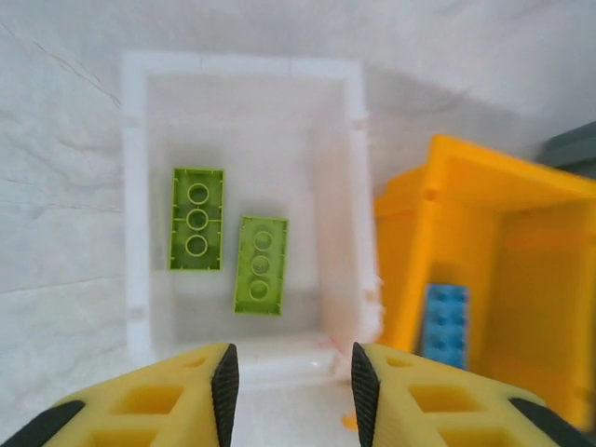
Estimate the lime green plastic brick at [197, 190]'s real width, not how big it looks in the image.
Approx. 0.030 metres
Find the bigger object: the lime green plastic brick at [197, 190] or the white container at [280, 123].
The white container
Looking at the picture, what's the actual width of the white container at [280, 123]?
Approx. 0.121 metres
